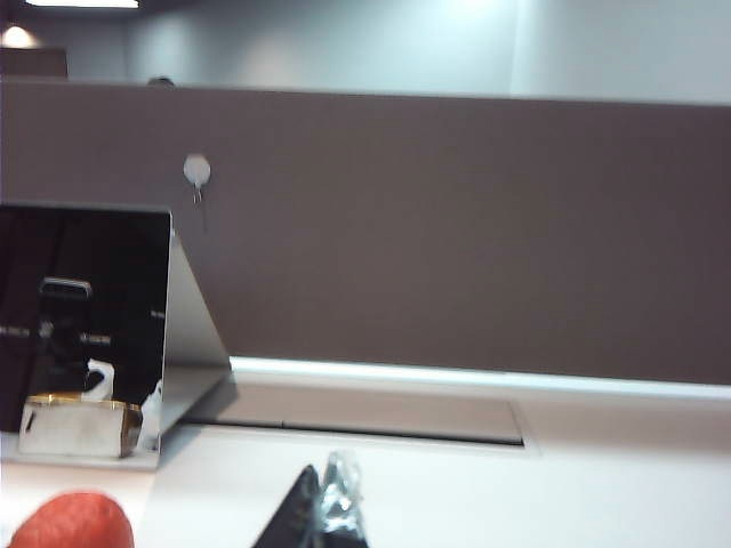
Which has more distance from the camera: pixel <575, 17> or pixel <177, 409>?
Pixel <575, 17>, I'd say.
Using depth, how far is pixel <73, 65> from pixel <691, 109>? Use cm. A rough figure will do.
472 centimeters
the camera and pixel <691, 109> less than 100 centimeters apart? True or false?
true
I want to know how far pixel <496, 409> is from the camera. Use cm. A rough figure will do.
The depth is 60 centimeters.
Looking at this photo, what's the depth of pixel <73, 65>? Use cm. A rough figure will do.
Close to 413 centimeters.
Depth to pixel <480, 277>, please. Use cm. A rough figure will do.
62 centimeters.
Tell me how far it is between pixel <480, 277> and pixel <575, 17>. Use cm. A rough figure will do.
About 274 centimeters, straight-line.
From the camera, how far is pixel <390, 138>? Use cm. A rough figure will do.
It's 58 centimeters away.
